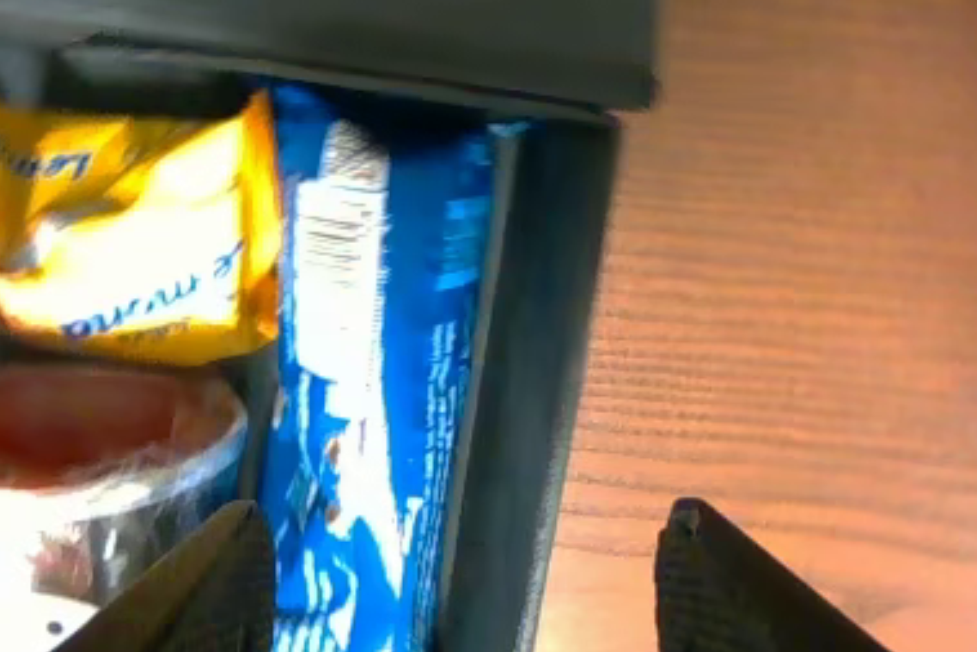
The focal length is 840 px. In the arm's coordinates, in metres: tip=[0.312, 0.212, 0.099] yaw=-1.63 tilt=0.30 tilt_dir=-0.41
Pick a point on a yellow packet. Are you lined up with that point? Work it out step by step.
Yellow packet: pixel (112, 212)
Going straight down, the gripper lands at: (421, 389)
Offset right in the picture ≈ -0.055 m
Offset up in the picture ≈ 0.035 m
Picture right, in the arm's axes = (cos(yaw), sin(yaw)) = (cos(-1.63), sin(-1.63)) = (-0.059, -0.998)
Picture up, in the arm's axes = (-sin(yaw), cos(yaw)) = (0.998, -0.059)
Move = offset right · picture right + offset up · picture up = -0.055 · (-0.059, -0.998) + 0.035 · (0.998, -0.059) = (0.038, 0.053) m
Goal = tip + move = (0.312, 0.212) + (0.038, 0.053) = (0.350, 0.265) m
Distance to move = √(0.038² + 0.053²) = 0.065 m
Lined up (within 0.02 m)? 0.065 ≥ 0.02, so no
